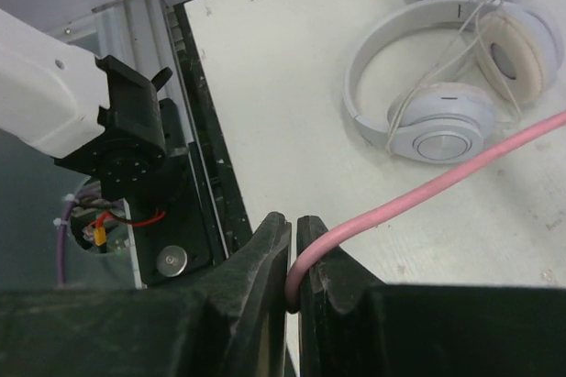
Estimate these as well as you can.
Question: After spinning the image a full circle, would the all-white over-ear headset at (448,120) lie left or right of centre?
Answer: right

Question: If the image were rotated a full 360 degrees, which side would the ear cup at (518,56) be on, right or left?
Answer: right

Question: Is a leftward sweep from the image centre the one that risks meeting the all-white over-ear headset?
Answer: no

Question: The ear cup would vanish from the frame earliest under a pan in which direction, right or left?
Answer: left

